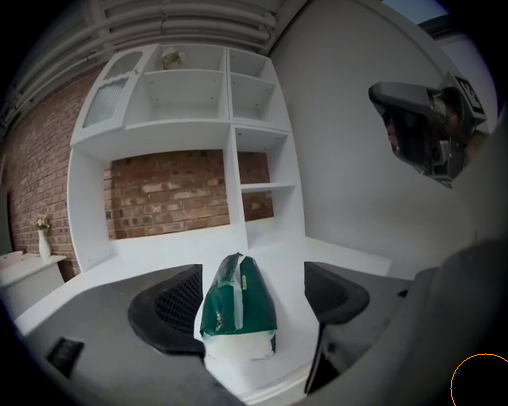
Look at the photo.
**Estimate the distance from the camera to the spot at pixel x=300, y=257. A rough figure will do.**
38 cm

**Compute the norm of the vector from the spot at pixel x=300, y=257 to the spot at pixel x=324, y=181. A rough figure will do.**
61 cm

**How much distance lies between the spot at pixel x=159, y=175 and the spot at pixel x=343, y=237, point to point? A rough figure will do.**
121 cm

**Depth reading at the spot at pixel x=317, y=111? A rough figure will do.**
70 cm

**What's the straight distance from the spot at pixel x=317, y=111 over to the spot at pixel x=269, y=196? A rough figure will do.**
74 cm

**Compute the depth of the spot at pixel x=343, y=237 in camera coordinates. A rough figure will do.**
66 cm

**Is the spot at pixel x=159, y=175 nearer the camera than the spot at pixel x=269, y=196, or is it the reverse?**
the spot at pixel x=159, y=175

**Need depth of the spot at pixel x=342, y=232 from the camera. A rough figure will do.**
67 cm

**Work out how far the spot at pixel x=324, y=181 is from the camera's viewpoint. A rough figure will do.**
77 cm

